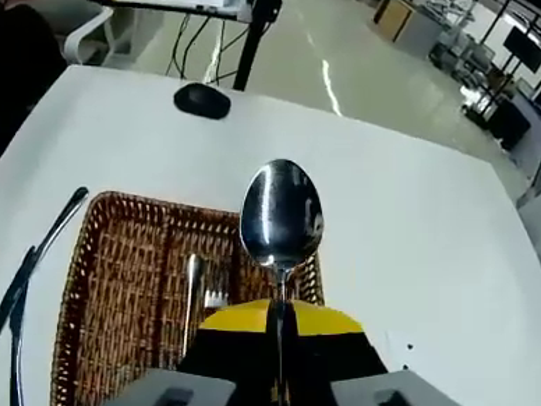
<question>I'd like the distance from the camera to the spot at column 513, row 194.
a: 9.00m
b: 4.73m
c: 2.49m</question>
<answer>c</answer>
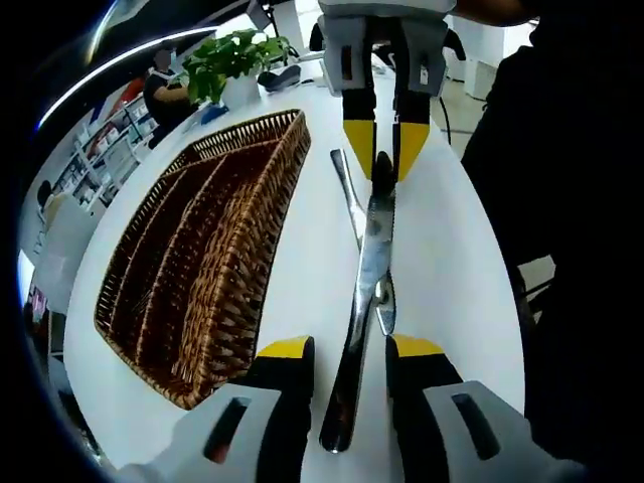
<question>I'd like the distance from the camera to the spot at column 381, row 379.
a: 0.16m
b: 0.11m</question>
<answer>b</answer>
